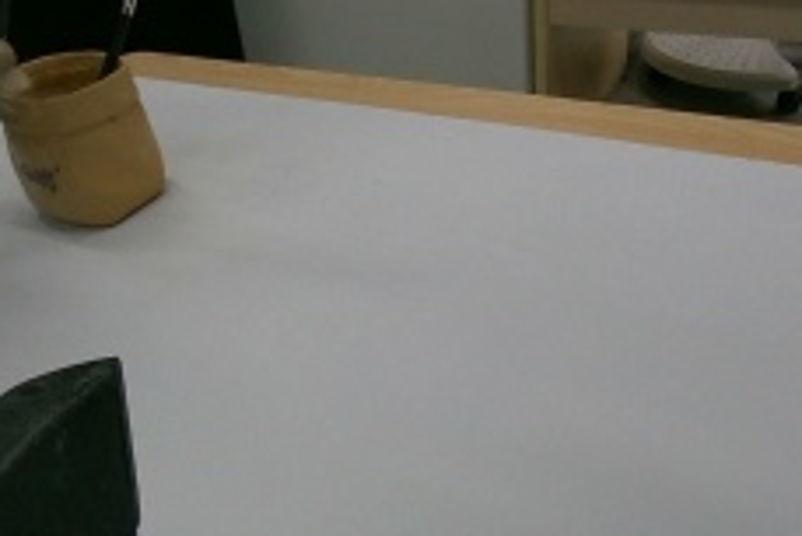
the small tan pouch length:
10 cm.
measured depth of the small tan pouch:
40 cm.
the small tan pouch - width:
7 cm.
